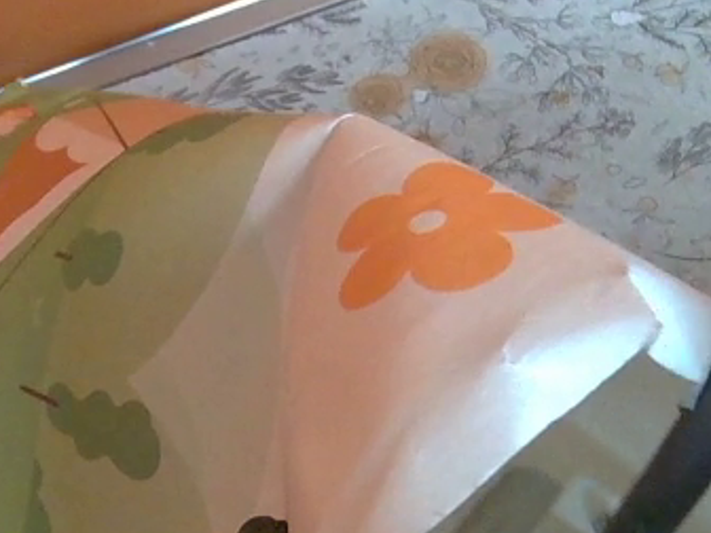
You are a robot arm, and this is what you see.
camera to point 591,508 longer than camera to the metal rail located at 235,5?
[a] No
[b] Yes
a
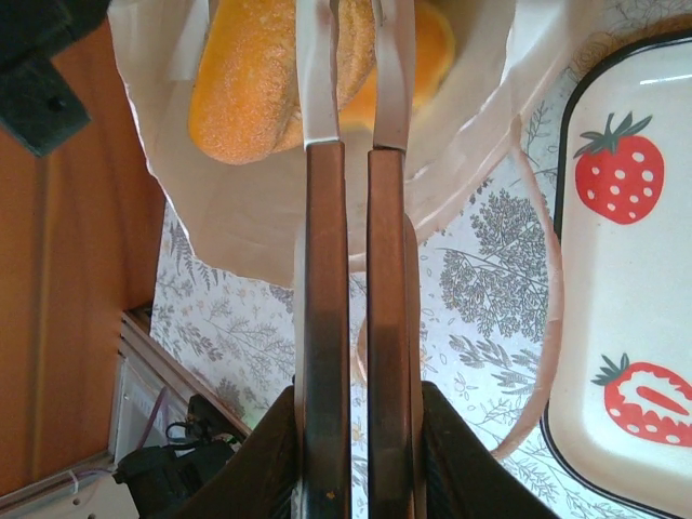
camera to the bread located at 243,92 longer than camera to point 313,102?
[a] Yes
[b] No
a
